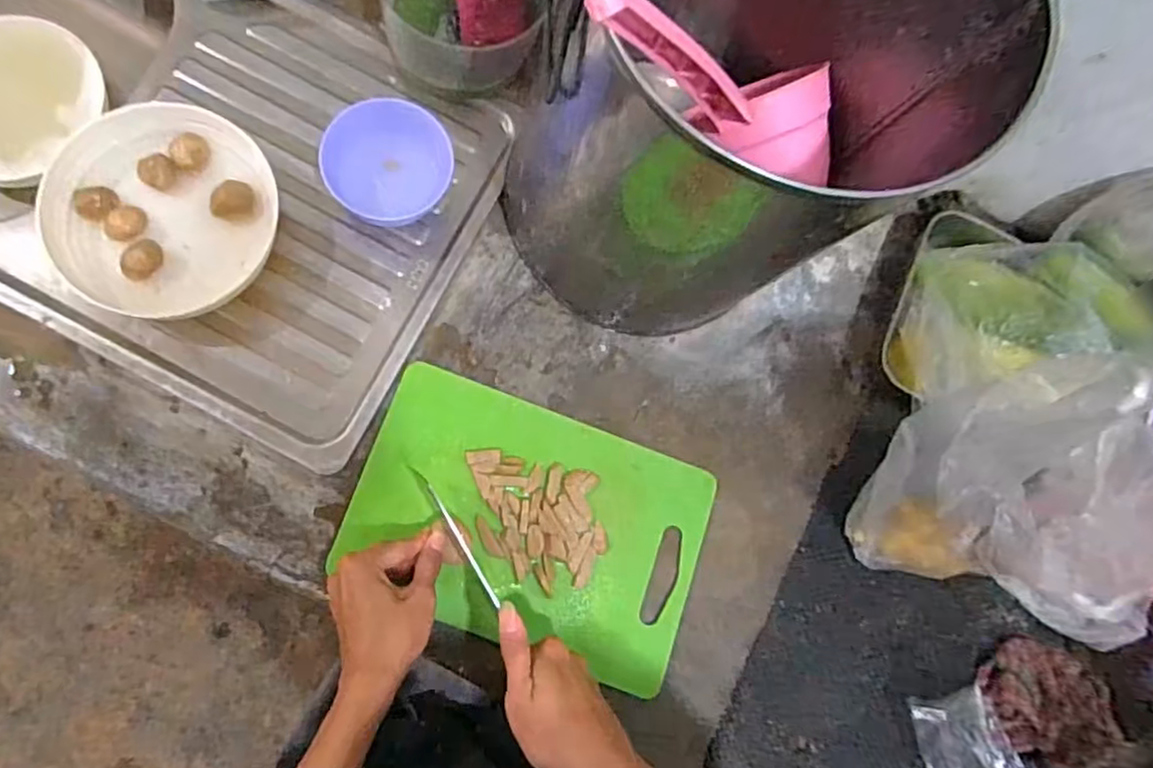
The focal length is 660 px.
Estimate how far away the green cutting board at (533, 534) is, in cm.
57.1
